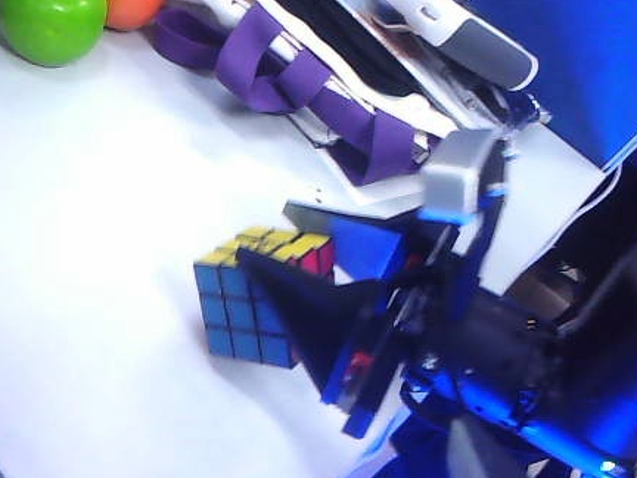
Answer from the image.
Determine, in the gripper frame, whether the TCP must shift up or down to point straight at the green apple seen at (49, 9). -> Down.
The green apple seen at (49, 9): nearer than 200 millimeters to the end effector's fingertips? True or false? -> False.
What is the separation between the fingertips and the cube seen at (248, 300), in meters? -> 0.269 meters.
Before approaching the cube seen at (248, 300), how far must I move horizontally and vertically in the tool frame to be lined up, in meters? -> 0.002 meters to the right, then 0.164 meters down.
